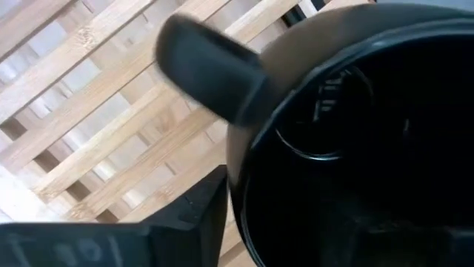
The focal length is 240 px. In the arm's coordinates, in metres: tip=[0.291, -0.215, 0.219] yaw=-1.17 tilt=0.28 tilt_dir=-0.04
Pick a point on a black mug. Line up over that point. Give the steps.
Black mug: at (355, 148)
Going straight down, the gripper lands at: (247, 152)
Offset right in the picture ≈ 0.058 m
Offset up in the picture ≈ 0.008 m
Picture right, in the arm's axes = (cos(yaw), sin(yaw)) = (cos(-1.17), sin(-1.17)) = (0.390, -0.921)
Picture up, in the arm's axes = (-sin(yaw), cos(yaw)) = (0.921, 0.390)
Move = offset right · picture right + offset up · picture up = 0.058 · (0.390, -0.921) + 0.008 · (0.921, 0.390) = (0.030, -0.050) m
New position = tip + move = (0.291, -0.215) + (0.030, -0.050) = (0.321, -0.265) m
Length of the move = √(0.030² + (-0.050)²) = 0.058 m
Lined up already (within 0.02 m)? 0.058 ≥ 0.02, so no
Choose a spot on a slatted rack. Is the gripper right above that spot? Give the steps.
Slatted rack: at (88, 126)
Going straight down, the gripper lands at: (247, 152)
Offset right in the picture ≈ -0.104 m
Offset up in the picture ≈ 0.020 m
Picture right, in the arm's axes = (cos(yaw), sin(yaw)) = (cos(-1.17), sin(-1.17)) = (0.390, -0.921)
Picture up, in the arm's axes = (-sin(yaw), cos(yaw)) = (0.921, 0.390)
Move = offset right · picture right + offset up · picture up = -0.104 · (0.390, -0.921) + 0.020 · (0.921, 0.390) = (-0.022, 0.104) m
New position = tip + move = (0.291, -0.215) + (-0.022, 0.104) = (0.269, -0.111) m
Length of the move = √((-0.022)² + 0.104²) = 0.106 m
Lined up (within 0.02 m)? 0.106 ≥ 0.02, so no
